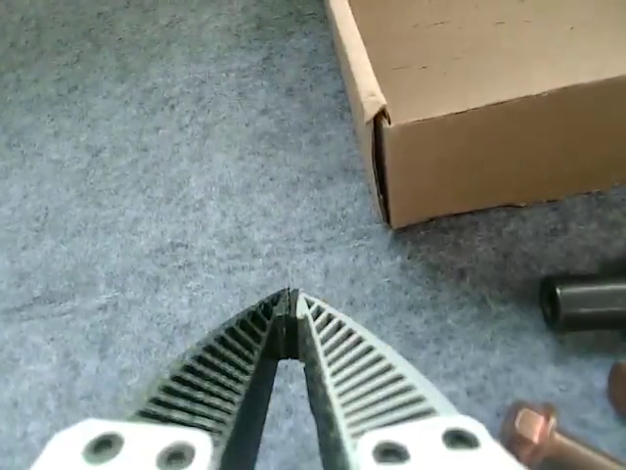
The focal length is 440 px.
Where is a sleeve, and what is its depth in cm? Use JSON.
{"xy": [587, 303], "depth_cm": 12.9}
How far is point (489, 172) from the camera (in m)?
0.139
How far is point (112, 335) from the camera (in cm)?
17.2
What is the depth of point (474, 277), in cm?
15.3
